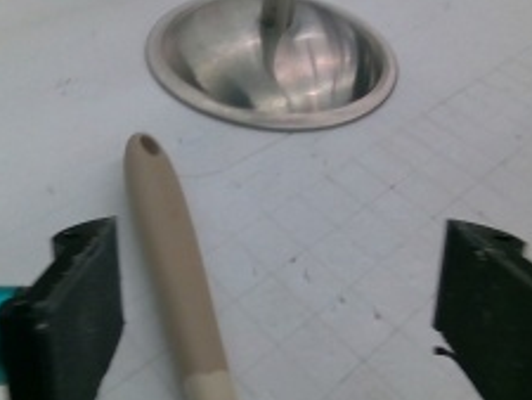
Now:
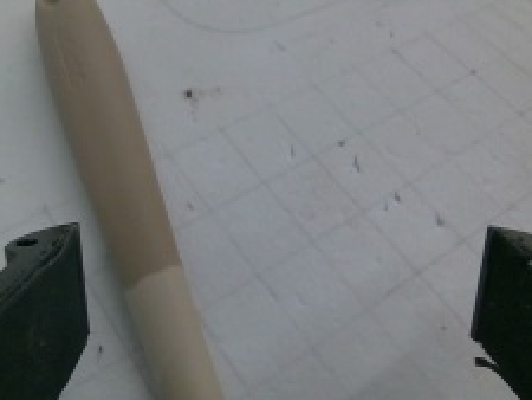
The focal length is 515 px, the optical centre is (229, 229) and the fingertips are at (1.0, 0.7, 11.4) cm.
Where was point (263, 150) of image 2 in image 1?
[231, 273]
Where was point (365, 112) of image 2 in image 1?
[309, 231]
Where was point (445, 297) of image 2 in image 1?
[387, 378]
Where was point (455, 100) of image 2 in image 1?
[380, 212]
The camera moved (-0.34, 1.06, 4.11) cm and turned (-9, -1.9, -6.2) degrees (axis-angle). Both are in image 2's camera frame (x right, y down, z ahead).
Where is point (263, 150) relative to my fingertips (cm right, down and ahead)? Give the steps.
Same point in image 1: (231, 273)
Lens distortion: small
With the camera's turn undone = (231, 273) rotated by (9, 1.9, 6.2) degrees = (248, 193)
Shift in y = 193 - 150 = 43 px
Pixels from centre = 193 - 229 = -36 px
Depth = (focal length * move down - pixels from centre * move ahead) / shift = (515 * 1.06 - (-36) * 4.11) / 43 = (545.9 - (-147.96)) / 43 = 693.86 / 43 = 16.1 cm
Right of the camera = (x - centre x) * depth / focal length = (263 - 229) * 16.1 / 515 = 1.1 cm
Down from the camera = (y - centre y) * depth / focal length = (150 - 229) * 16.1 / 515 = -2.5 cm
Offset = (right, down, depth) - fingertips = (1.1, -2.5, 16.1) - (1.0, 0.7, 11.4) = (0.1, -3.2, 4.7) cm
Is that point where the fingertips would close? no
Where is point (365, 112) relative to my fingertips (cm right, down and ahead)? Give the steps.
Same point in image 1: (309, 231)
Lens distortion: small
With the camera's turn undone = (309, 231) rotated by (9, 1.9, 6.2) degrees = (331, 159)
Shift in y = 159 - 112 = 47 px
Pixels from centre = 159 - 229 = -70 px
Depth = (focal length * move down - pixels from centre * move ahead) / shift = (515 * 1.06 - (-70) * 4.11) / 47 = (545.9 - (-287.7)) / 47 = 833.6 / 47 = 17.7 cm
Right of the camera = (x - centre x) * depth / focal length = (365 - 229) * 17.7 / 515 = 4.7 cm
Down from the camera = (y - centre y) * depth / focal length = (112 - 229) * 17.7 / 515 = -4.0 cm
Offset = (right, down, depth) - fingertips = (4.7, -4.0, 17.7) - (1.0, 0.7, 11.4) = (3.7, -4.7, 6.3) cm
Is that point where the fingertips would close? no
